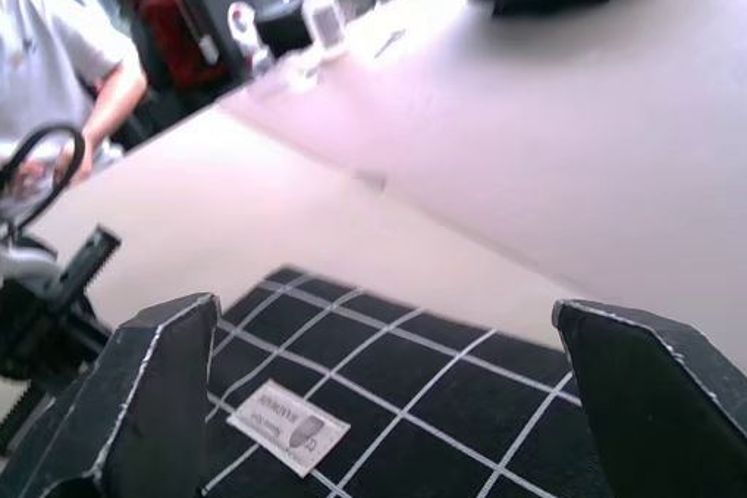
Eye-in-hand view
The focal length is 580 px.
* **the white label at <294, 429> breadth:** 1in
